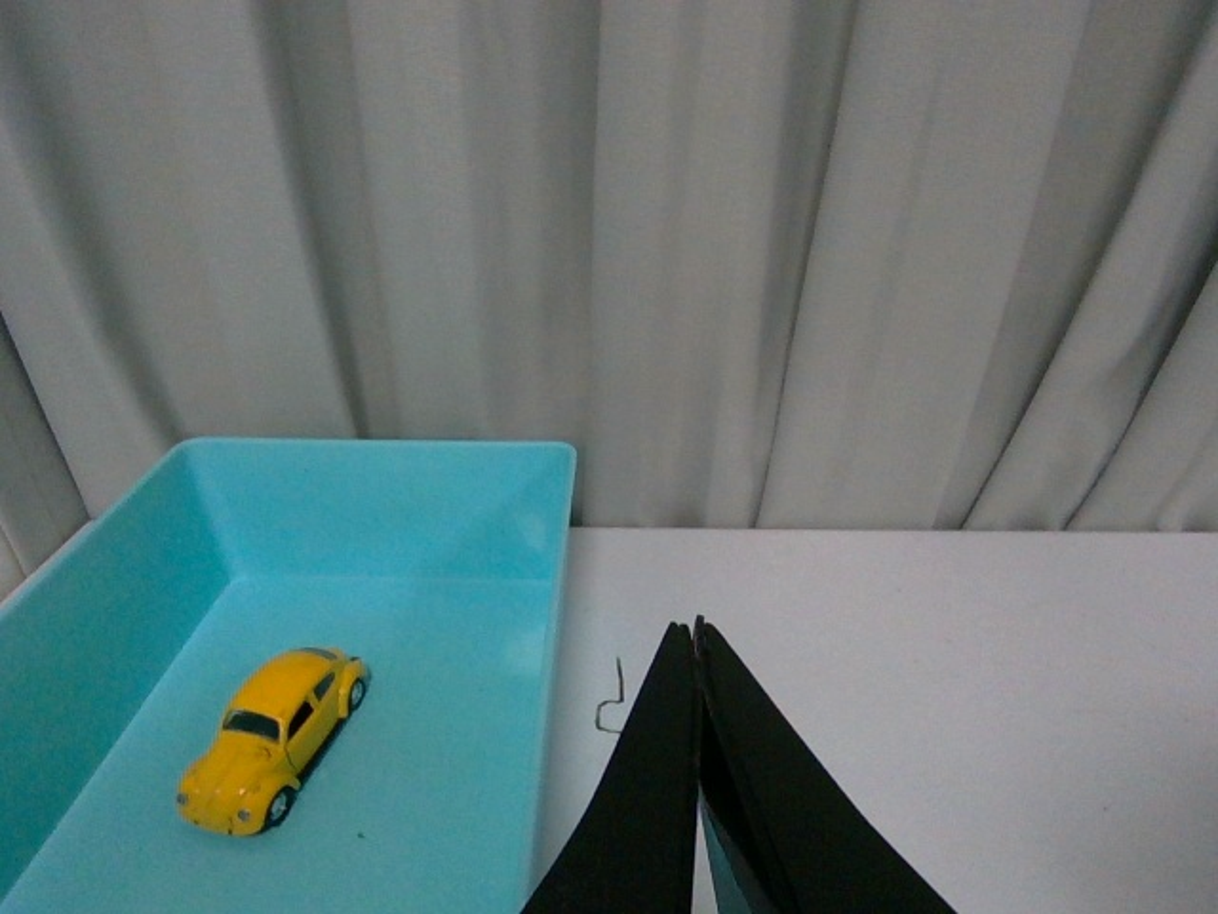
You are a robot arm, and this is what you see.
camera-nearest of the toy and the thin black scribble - the toy
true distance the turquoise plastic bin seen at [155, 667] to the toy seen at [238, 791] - 13 cm
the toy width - 5 cm
